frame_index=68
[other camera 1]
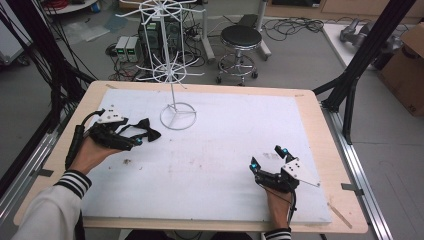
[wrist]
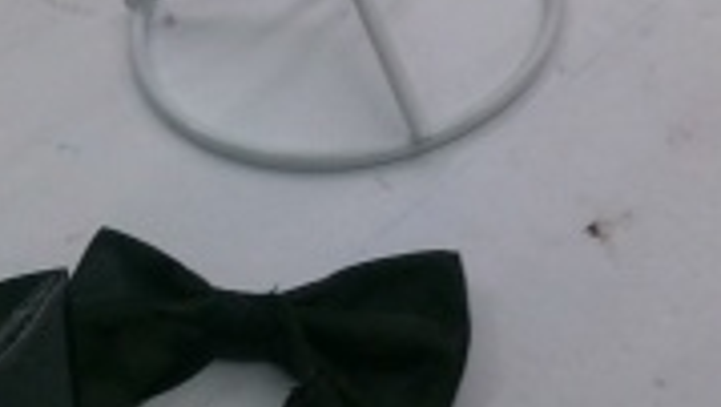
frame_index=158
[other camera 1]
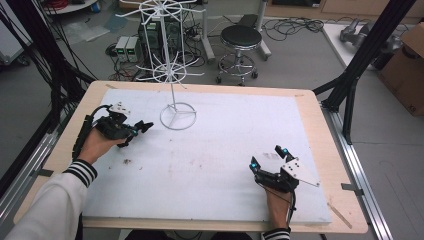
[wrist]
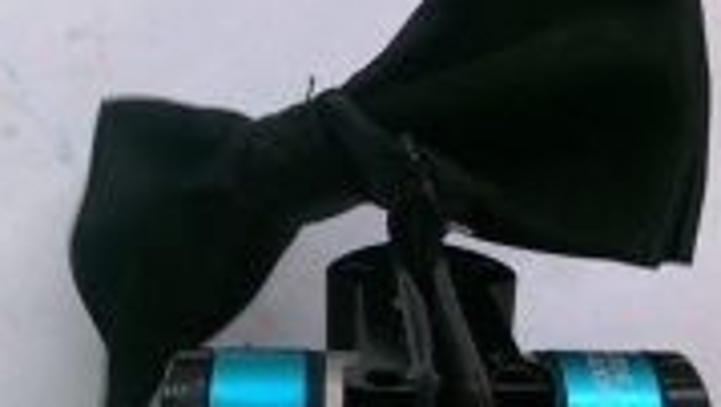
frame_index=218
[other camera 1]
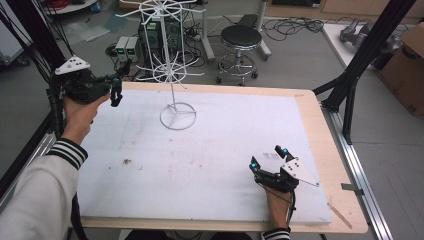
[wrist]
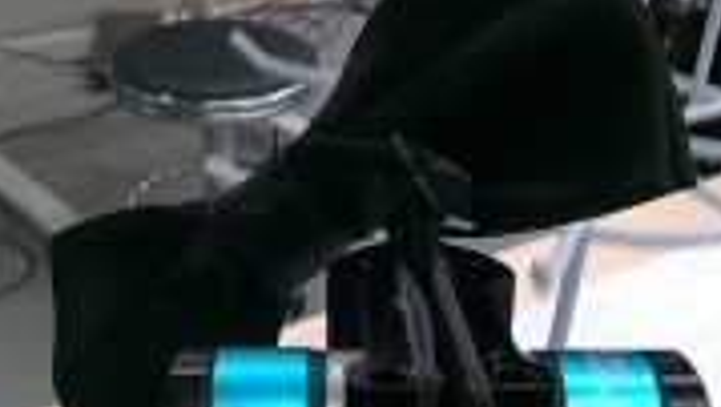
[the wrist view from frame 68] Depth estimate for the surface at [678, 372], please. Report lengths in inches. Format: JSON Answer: {"value_in": 8.0}
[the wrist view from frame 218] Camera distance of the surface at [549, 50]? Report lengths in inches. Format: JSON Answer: {"value_in": 4.0}
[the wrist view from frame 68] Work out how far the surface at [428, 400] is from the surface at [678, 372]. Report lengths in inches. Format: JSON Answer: {"value_in": 2.3}
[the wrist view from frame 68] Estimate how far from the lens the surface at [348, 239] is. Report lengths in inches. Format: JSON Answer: {"value_in": 9.2}
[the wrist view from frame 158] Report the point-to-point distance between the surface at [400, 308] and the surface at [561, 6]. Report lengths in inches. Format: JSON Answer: {"value_in": 1.5}
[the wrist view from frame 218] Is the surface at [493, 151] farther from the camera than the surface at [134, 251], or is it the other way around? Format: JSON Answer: {"value": "surface at [134, 251]"}
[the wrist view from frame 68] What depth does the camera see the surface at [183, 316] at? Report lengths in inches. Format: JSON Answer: {"value_in": 8.0}
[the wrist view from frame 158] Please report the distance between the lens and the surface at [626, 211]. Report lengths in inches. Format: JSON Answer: {"value_in": 3.9}
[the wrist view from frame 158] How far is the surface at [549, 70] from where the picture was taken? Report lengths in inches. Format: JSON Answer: {"value_in": 3.9}
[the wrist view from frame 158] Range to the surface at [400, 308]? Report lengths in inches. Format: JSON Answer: {"value_in": 3.8}
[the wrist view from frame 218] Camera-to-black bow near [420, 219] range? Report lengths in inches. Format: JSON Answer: {"value_in": 4.0}
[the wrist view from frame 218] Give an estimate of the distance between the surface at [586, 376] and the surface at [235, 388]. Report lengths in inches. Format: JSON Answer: {"value_in": 1.4}
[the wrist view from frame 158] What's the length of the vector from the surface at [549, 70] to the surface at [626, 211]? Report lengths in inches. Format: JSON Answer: {"value_in": 0.7}
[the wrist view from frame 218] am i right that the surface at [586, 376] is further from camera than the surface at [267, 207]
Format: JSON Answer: {"value": false}
